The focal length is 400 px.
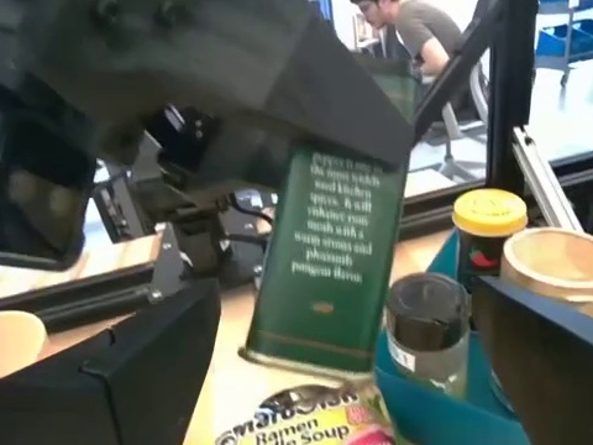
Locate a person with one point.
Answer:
(414, 30)

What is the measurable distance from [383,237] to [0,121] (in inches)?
4.17

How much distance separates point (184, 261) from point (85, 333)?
123 mm

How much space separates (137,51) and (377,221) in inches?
2.57

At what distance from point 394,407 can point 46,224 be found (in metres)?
0.211

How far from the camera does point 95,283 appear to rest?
47.8cm

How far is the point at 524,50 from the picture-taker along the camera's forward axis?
39.3cm

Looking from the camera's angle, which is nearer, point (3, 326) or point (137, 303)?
point (3, 326)

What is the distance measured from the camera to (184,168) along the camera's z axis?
6.68 inches

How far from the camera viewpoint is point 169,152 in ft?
0.559

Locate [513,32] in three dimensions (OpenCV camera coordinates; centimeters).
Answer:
(21.5, -18.8, 38.3)

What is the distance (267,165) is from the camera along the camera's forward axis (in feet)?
0.528

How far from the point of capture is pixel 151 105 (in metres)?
0.098

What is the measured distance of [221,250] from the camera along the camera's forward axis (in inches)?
17.41

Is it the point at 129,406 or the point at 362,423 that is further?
the point at 362,423

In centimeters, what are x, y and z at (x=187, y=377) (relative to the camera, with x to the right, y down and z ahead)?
(-2.3, 3.3, 8.5)

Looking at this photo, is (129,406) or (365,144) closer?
(129,406)

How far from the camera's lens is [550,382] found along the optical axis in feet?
0.246
